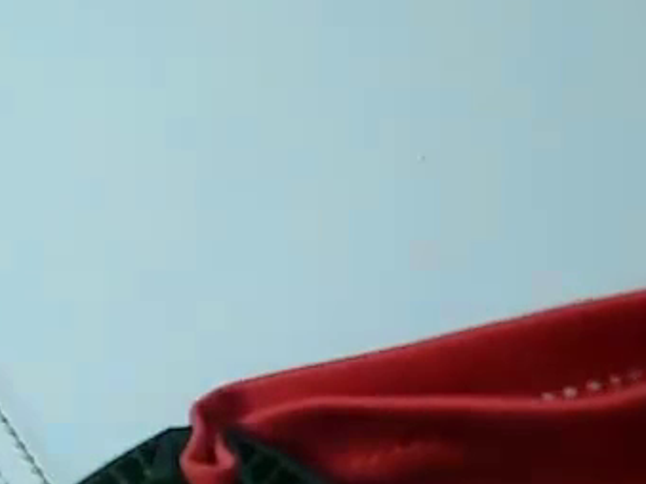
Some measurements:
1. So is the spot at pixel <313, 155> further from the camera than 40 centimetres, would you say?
yes
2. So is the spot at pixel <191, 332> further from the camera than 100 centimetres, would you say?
no
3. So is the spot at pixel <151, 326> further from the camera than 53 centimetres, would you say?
yes
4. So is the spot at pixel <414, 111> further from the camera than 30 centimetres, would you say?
yes
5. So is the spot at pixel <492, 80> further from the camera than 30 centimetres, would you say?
yes
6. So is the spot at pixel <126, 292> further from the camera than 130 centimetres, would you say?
no
